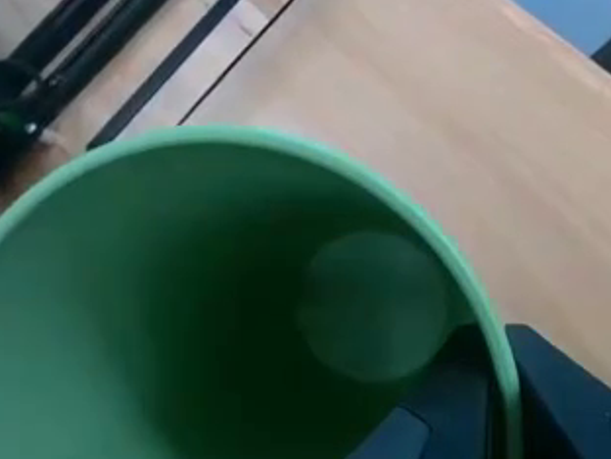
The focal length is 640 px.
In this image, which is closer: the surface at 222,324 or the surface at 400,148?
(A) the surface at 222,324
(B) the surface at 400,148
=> (A) the surface at 222,324
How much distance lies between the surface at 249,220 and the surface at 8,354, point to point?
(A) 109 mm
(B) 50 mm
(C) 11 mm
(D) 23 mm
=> (B) 50 mm
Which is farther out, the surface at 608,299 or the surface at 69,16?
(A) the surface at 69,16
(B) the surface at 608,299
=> (A) the surface at 69,16
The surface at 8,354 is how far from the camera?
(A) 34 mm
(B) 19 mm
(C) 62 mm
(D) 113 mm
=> (D) 113 mm
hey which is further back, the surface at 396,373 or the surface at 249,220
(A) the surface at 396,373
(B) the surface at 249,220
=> (A) the surface at 396,373
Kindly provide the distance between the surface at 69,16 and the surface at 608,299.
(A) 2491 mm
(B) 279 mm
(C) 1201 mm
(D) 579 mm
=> (D) 579 mm
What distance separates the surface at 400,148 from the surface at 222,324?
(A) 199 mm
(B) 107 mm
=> (A) 199 mm
